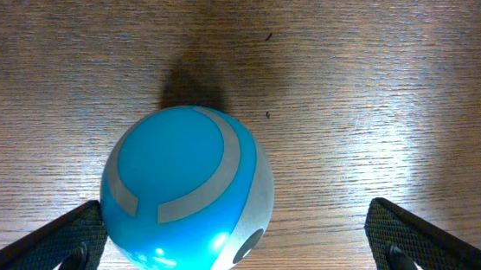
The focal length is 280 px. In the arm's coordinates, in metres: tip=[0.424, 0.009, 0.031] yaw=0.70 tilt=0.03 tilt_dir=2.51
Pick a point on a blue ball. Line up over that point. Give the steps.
Blue ball: at (187, 188)
Where the gripper would land: (236, 214)
Offset right in the image ≈ -0.014 m
Offset up in the image ≈ 0.019 m
Image right, in the arm's axes = (cos(yaw), sin(yaw)) = (cos(0.70), sin(0.70)) = (0.765, 0.644)
Image up, in the arm's axes = (-sin(yaw), cos(yaw)) = (-0.644, 0.765)
Move = offset right × image right + offset up × image up = -0.014 × (0.765, 0.644) + 0.019 × (-0.644, 0.765) = (-0.023, 0.006) m
Target = tip + move = (0.424, 0.009) + (-0.023, 0.006) = (0.401, 0.015) m
Length of the move = √((-0.023)² + 0.006²) = 0.024 m
Lined up before the move (within 0.02 m)? 0.024 ≥ 0.02, so no
